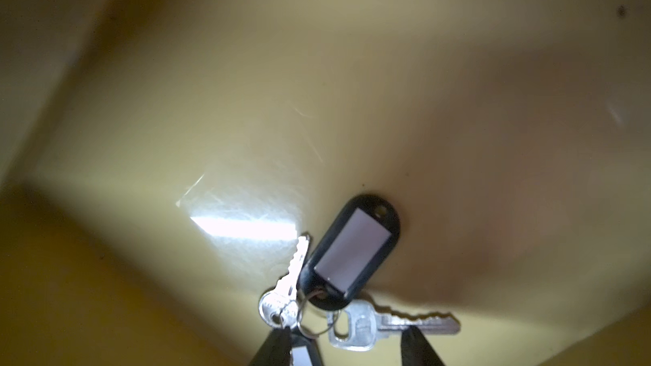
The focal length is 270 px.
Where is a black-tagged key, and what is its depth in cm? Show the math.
Position in the image: (361, 237)
Edges: (315, 305), (386, 201)
Size in pixels = sqrt((386 - 315)^2 + (305 - 201)^2) = 126 px
Actual size ≈ 4.9 cm
Distance from the camera = focal length * actual size / size in pixels = 270 * 4.9 / 126 = 10.5 cm
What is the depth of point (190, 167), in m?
0.097
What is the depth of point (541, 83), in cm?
8.1
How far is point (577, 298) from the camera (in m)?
0.100
